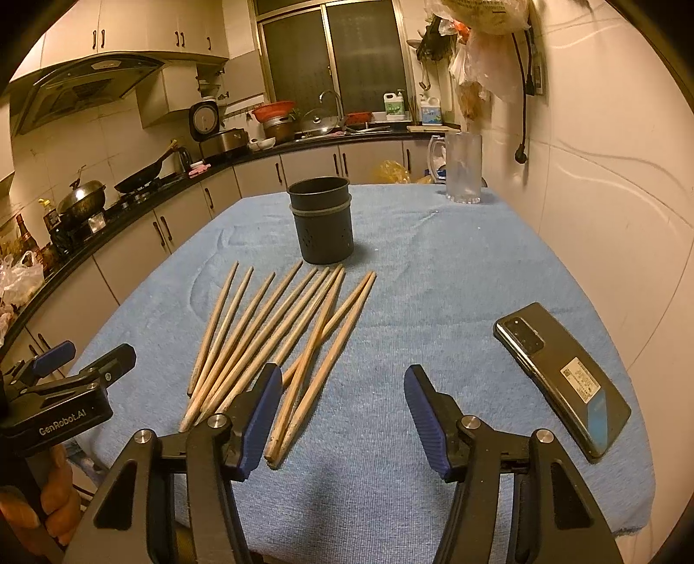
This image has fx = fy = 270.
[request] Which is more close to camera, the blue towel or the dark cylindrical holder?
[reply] The blue towel.
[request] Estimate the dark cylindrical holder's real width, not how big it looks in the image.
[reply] ~7.0 centimetres.
